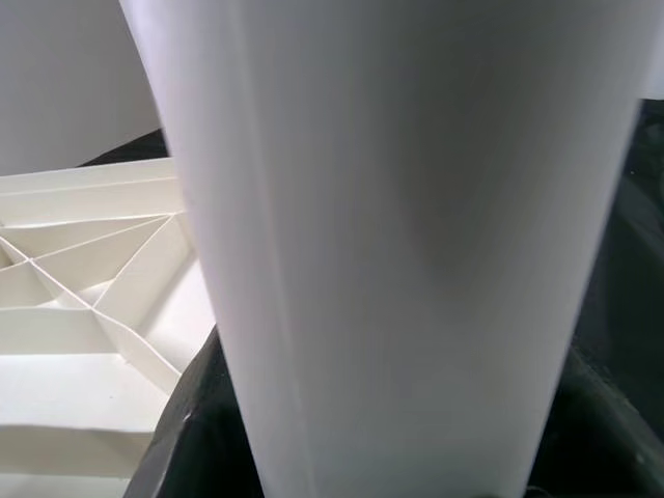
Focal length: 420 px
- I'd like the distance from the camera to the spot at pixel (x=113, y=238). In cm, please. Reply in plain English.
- The distance from the camera to the spot at pixel (x=113, y=238) is 29.7 cm.
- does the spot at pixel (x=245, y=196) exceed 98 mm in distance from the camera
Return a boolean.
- False
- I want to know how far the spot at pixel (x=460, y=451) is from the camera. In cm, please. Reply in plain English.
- Measured from the camera, the spot at pixel (x=460, y=451) is 5.4 cm away.
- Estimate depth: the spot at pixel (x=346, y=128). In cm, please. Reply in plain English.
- From where the picture was taken, the spot at pixel (x=346, y=128) is about 3.9 cm away.
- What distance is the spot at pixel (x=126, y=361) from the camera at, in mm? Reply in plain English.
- Looking through the camera, the spot at pixel (x=126, y=361) is about 256 mm away.
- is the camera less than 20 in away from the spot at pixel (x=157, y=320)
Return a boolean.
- True
